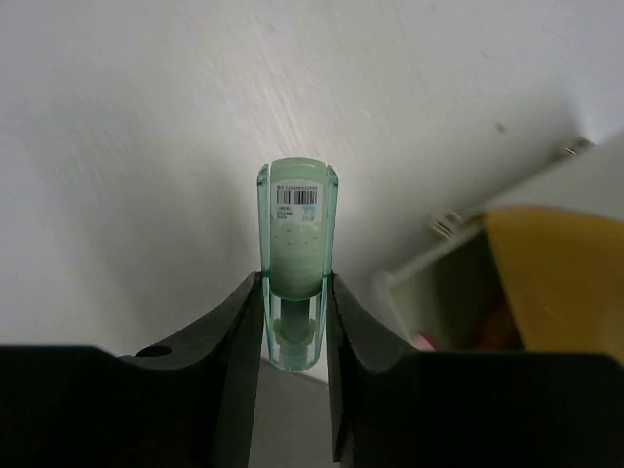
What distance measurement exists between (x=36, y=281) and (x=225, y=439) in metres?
0.234

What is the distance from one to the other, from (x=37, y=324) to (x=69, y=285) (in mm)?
34

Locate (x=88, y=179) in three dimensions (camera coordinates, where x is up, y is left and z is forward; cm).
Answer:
(3.8, 14.2, 24.0)

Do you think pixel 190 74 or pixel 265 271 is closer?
pixel 265 271

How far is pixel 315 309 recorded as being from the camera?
0.481ft

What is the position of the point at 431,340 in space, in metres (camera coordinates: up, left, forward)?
(-0.085, -0.100, 0.319)

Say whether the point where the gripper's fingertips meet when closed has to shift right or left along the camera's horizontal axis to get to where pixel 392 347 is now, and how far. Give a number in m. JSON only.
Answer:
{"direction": "right", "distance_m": 0.023}

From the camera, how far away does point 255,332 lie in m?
0.115

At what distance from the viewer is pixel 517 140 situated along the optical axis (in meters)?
0.304

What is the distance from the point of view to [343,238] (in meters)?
0.287

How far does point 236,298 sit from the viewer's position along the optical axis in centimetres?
11.2

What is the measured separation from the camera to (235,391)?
83 mm

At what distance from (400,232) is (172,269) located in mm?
170

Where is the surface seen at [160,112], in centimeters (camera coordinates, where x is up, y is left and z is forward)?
(8.1, 9.7, 24.2)

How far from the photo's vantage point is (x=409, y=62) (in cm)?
27.3

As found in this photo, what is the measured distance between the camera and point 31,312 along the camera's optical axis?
0.247 meters

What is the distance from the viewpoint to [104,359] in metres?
0.038

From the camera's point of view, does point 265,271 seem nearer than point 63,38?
Yes

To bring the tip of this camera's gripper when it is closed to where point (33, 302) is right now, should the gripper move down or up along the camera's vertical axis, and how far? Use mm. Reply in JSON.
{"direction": "down", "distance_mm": 24}

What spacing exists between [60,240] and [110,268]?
3.4cm

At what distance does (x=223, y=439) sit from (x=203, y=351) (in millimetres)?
17

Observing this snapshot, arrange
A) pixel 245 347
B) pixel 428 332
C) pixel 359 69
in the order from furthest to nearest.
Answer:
pixel 428 332
pixel 359 69
pixel 245 347

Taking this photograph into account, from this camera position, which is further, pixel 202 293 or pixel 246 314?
pixel 202 293

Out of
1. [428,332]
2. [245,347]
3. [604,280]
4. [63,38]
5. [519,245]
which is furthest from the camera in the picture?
[428,332]

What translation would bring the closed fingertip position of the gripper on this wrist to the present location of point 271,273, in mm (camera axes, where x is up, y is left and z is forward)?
(4, 8, -10)

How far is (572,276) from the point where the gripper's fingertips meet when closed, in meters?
0.113

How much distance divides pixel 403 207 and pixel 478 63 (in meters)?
0.121
